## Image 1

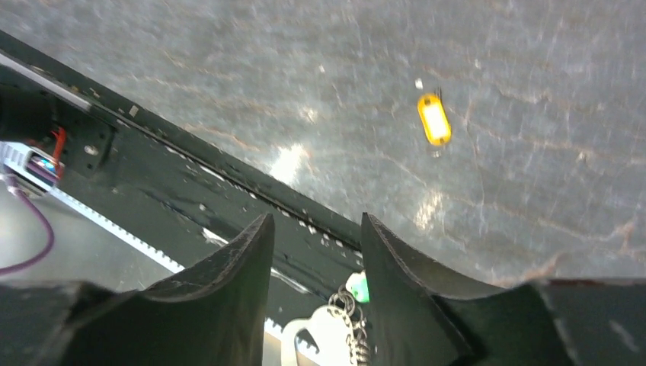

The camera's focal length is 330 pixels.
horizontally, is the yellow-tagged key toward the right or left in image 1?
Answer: Right
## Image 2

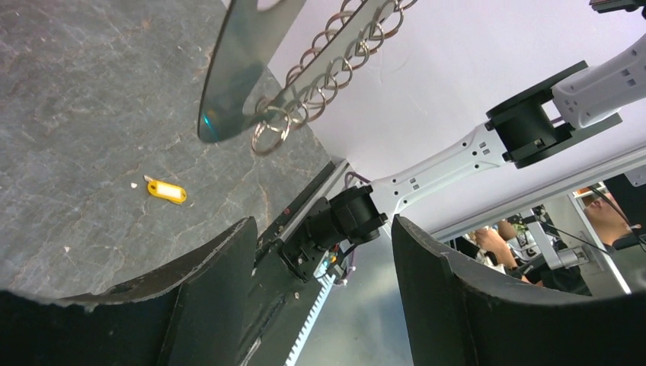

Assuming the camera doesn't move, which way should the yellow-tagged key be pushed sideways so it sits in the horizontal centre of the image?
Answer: Right
